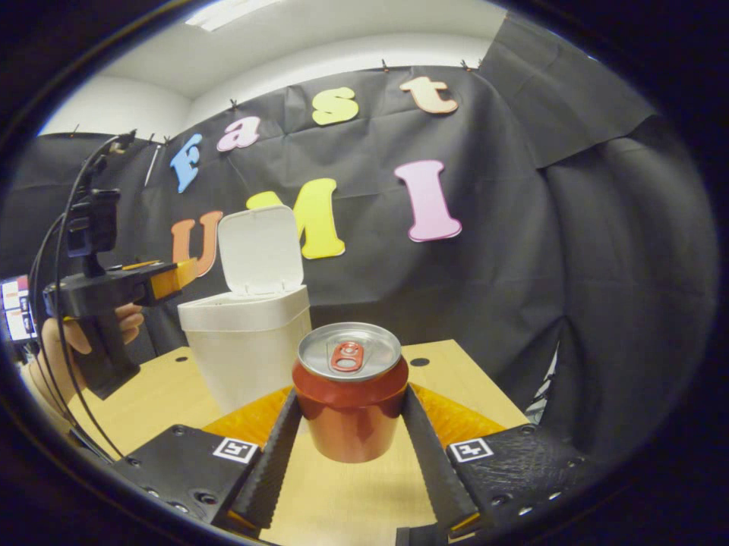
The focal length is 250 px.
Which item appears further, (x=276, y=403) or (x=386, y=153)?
(x=386, y=153)

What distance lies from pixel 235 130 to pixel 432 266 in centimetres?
112.2

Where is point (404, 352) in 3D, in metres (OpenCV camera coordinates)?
(0.129, 0.286, 0.730)

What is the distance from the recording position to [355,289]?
78.2 centimetres

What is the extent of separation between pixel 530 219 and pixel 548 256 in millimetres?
153

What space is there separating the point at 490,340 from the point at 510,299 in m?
0.17

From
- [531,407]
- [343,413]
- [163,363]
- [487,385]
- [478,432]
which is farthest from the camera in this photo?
[531,407]

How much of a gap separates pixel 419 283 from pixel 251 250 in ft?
1.66

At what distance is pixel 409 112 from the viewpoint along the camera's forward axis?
2.380 ft

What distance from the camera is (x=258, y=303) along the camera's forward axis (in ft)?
1.02

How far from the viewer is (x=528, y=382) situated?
0.69m

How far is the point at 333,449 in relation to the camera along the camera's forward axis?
109 millimetres

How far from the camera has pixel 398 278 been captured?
0.76 metres

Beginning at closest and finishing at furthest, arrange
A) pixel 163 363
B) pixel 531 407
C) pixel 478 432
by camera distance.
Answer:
pixel 478 432 → pixel 163 363 → pixel 531 407

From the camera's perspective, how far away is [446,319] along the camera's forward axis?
0.76 meters

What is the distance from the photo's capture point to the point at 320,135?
0.80m

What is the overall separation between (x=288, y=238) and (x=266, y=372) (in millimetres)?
302

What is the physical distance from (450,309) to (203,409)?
79.3 cm

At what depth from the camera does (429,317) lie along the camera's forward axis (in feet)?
2.52

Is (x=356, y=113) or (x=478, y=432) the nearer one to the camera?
(x=478, y=432)

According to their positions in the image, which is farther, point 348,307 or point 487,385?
point 348,307

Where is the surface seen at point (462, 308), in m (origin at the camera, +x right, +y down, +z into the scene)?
(0.323, 0.130, 0.746)

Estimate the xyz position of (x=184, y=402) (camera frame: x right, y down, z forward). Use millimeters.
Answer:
(-463, 374, 400)
